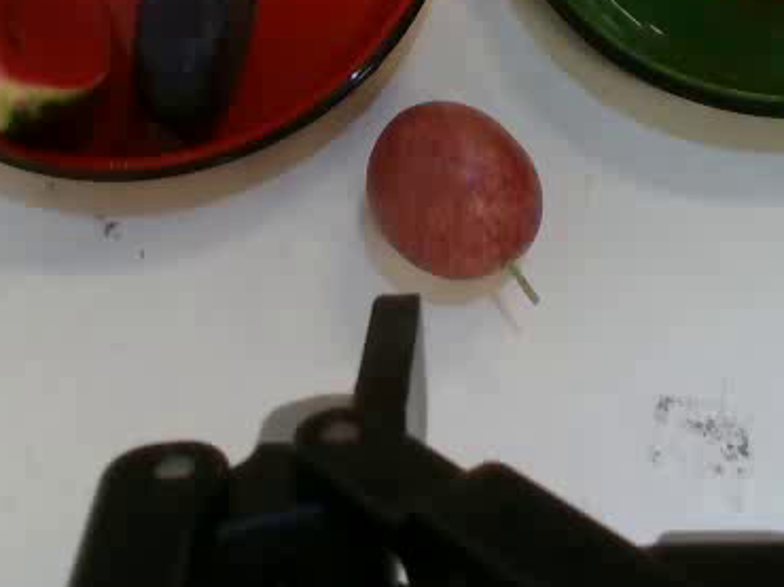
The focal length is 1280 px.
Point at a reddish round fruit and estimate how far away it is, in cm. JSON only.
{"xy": [454, 189], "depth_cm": 43.6}
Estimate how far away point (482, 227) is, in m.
0.44
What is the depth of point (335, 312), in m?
0.48
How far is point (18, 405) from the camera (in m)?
0.47
